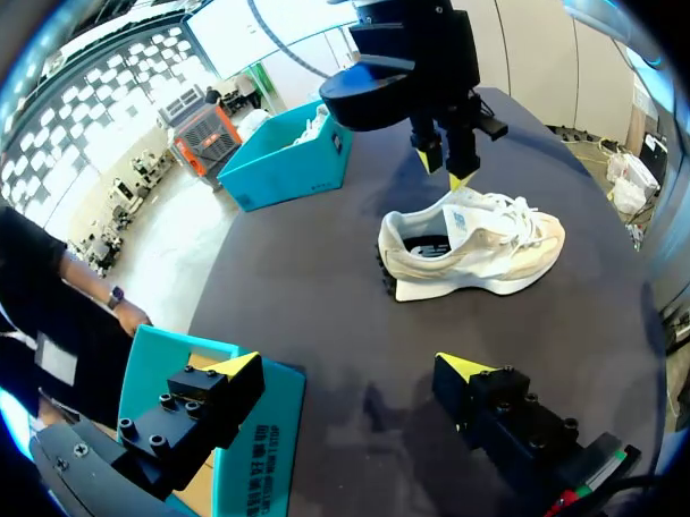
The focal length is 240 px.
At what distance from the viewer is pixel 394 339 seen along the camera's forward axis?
1.003ft

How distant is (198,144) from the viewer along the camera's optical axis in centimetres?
240.2

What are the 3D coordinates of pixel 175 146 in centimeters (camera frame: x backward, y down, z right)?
(-227.6, -145.9, -218.6)

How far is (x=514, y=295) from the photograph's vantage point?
27.4 cm

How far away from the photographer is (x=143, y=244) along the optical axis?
3.43 metres

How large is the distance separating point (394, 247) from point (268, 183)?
410mm

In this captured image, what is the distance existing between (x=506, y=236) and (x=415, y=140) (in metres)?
0.15

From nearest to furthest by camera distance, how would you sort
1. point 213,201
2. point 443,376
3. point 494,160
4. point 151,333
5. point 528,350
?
1. point 443,376
2. point 528,350
3. point 151,333
4. point 494,160
5. point 213,201

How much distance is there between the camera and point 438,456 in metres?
0.19

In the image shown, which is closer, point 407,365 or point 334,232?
point 407,365

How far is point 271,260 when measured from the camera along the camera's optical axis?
19.05 inches

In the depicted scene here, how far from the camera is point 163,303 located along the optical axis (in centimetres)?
201.1

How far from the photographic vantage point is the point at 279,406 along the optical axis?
24.6 cm

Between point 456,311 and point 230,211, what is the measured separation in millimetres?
2687

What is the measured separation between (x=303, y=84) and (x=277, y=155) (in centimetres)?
231.0

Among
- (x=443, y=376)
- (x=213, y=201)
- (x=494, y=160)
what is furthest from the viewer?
(x=213, y=201)

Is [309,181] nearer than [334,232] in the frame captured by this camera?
No

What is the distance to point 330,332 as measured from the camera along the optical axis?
34.4 cm

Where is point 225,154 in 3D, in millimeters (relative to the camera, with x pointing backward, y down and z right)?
(-2750, -1416, -1621)

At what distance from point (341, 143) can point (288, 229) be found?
0.27 metres

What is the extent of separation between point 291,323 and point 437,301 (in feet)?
0.76

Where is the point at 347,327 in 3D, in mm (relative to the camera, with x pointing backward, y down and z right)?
(-341, 100, 4)

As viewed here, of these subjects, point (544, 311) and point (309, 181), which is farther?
point (309, 181)
